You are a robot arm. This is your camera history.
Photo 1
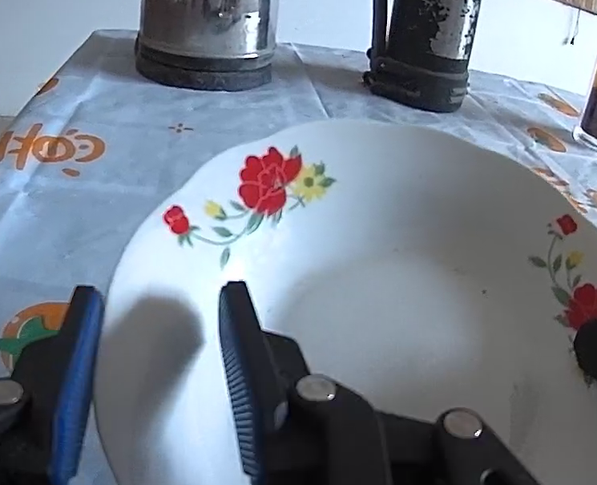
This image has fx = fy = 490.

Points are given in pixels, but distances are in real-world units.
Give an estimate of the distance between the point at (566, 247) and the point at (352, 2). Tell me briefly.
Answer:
Approximately 173.4 centimeters.
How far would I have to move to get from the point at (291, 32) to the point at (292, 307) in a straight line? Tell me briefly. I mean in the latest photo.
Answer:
Somewhere around 173.5 centimeters.
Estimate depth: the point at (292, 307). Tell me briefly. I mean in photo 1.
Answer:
Maybe 15.5 centimeters.
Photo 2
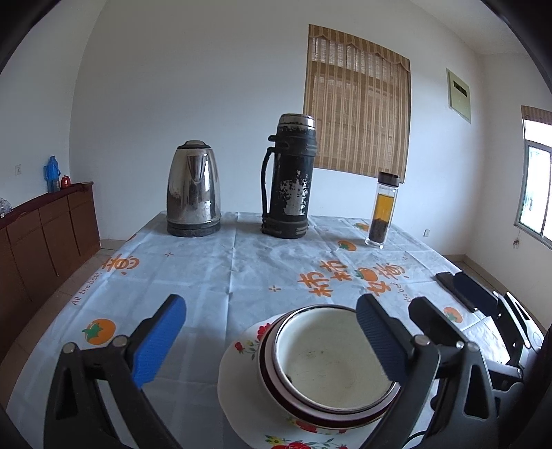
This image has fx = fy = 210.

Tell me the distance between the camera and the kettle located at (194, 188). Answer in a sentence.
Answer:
Its depth is about 50.1 centimeters.
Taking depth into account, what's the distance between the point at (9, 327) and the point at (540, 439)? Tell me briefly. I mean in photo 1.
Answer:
Approximately 22.4 centimeters.
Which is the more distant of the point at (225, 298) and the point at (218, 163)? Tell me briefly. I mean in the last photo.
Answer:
Farther: the point at (218, 163)
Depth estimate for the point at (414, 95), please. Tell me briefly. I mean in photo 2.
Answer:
148.9 centimeters, roughly.
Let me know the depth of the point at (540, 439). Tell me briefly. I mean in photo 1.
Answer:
14.1 centimeters, roughly.
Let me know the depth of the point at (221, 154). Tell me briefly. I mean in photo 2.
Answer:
Close to 164.8 centimeters.
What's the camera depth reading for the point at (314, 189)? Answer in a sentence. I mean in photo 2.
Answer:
The camera is 187.4 centimeters from the point at (314, 189).
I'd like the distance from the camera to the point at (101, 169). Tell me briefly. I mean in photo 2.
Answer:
Approximately 156.9 centimeters.
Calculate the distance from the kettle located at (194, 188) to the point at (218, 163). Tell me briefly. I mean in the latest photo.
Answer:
130.2 centimeters
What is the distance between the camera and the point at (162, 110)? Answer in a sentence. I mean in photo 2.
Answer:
It's 143.6 centimeters away.
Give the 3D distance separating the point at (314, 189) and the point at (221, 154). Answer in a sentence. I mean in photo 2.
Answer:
They're about 89.0 centimeters apart.
